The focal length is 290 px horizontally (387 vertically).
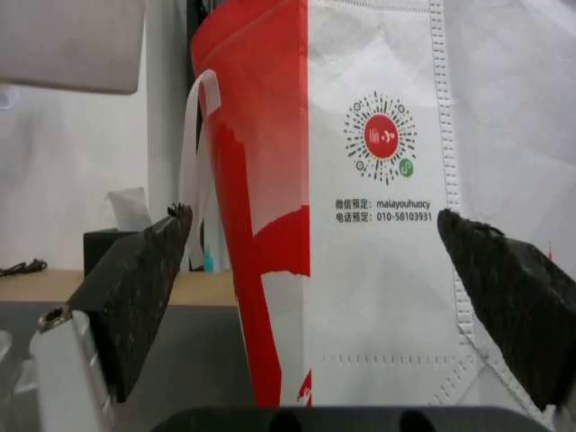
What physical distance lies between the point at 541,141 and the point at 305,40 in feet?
0.52

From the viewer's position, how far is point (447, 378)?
0.582 ft

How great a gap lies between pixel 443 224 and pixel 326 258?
76 mm

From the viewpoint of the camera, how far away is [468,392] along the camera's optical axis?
177mm

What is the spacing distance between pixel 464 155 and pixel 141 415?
34.3cm

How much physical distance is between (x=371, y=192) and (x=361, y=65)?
0.214 feet

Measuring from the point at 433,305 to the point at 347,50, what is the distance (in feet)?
0.44

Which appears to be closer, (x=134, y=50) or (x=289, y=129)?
(x=289, y=129)

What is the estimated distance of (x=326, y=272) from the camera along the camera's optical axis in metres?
0.18

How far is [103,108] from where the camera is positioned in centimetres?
85.6

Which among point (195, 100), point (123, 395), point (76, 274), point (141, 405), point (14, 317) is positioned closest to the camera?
point (123, 395)

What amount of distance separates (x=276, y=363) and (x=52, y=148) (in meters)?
1.00

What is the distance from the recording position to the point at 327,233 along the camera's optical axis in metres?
0.18

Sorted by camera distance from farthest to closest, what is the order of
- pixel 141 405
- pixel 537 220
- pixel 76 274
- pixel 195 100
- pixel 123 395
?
pixel 76 274, pixel 141 405, pixel 195 100, pixel 537 220, pixel 123 395

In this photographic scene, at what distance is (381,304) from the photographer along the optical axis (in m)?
0.18

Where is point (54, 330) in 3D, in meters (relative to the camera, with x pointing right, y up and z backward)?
(-0.053, -0.020, -0.065)

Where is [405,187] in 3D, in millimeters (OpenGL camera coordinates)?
(72, 12, -183)

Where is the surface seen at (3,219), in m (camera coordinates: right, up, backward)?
(-0.876, -0.014, -0.882)

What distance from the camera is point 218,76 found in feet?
0.78

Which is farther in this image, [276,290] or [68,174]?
[68,174]

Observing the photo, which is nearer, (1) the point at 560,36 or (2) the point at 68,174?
(1) the point at 560,36

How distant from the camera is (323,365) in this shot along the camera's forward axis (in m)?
0.18

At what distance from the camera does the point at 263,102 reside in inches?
8.07
